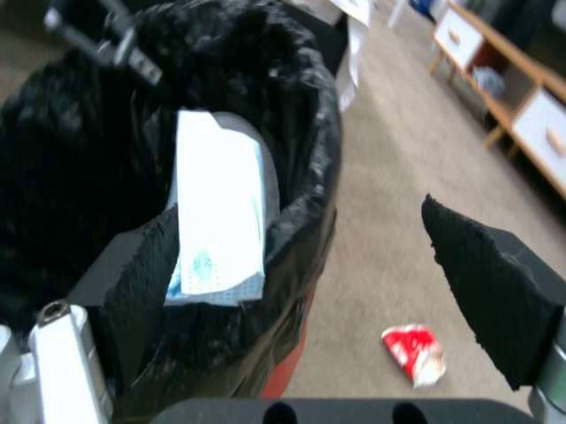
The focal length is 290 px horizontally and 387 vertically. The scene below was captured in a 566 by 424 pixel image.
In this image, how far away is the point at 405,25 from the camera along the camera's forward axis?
3160 mm

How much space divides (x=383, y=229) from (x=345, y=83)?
1.214 feet

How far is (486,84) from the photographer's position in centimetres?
193.9

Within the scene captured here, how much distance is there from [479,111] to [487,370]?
6.445ft

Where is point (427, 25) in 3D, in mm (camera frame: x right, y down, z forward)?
(1873, -1826, 3696)

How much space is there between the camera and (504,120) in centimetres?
175.0

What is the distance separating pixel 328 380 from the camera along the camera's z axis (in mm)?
596

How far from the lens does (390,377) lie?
647 millimetres

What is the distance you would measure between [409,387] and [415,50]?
2.604m

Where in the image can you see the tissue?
(219, 206)

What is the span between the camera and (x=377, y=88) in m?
1.696

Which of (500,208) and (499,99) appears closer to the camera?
(500,208)

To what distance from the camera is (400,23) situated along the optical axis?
3079 millimetres

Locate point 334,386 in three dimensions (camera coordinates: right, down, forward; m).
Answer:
(0.106, 0.269, 0.594)

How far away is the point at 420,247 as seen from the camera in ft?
3.153

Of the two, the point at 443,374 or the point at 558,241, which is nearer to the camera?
the point at 443,374

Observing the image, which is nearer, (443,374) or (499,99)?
(443,374)

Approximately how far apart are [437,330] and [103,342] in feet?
2.840
